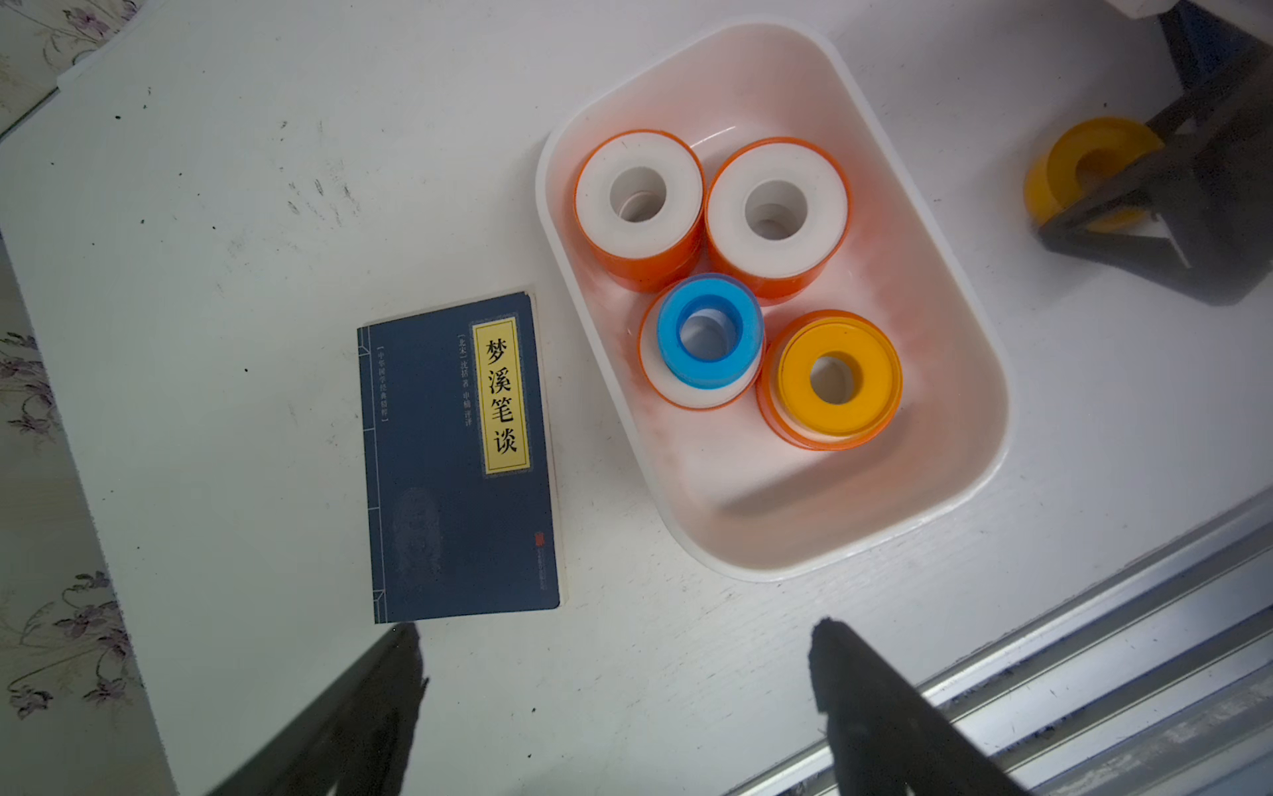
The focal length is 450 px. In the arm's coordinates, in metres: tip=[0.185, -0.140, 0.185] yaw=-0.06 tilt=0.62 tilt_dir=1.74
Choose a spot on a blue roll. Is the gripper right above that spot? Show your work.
Blue roll: at (709, 316)
Going straight down, the gripper lands at: (675, 522)
Error right in the image ≈ 0.022 m
Error up in the image ≈ 0.107 m
Image right, in the arm's axes = (cos(yaw), sin(yaw)) = (cos(-0.06), sin(-0.06)) = (0.998, -0.060)
Image up, in the arm's axes = (-sin(yaw), cos(yaw)) = (0.060, 0.998)
Move = error right × image right + error up × image up = 0.022 × (0.998, -0.060) + 0.107 × (0.060, 0.998) = (0.028, 0.105) m
New position = tip + move = (0.185, -0.140) + (0.028, 0.105) = (0.213, -0.035) m
Length of the move = √(0.028² + 0.105²) = 0.109 m
Lined up (within 0.02 m)? 0.109 ≥ 0.02, so no
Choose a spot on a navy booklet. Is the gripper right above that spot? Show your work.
Navy booklet: at (453, 396)
Going straight down, the gripper lands at: (675, 522)
Error right in the image ≈ -0.144 m
Error up in the image ≈ 0.073 m
Image right, in the arm's axes = (cos(yaw), sin(yaw)) = (cos(-0.06), sin(-0.06)) = (0.998, -0.060)
Image up, in the arm's axes = (-sin(yaw), cos(yaw)) = (0.060, 0.998)
Move = error right × image right + error up × image up = -0.144 × (0.998, -0.060) + 0.073 × (0.060, 0.998) = (-0.139, 0.081) m
New position = tip + move = (0.185, -0.140) + (-0.139, 0.081) = (0.046, -0.059) m
Length of the move = √((-0.139)² + 0.081²) = 0.161 m
Lined up (within 0.02 m)? 0.161 ≥ 0.02, so no
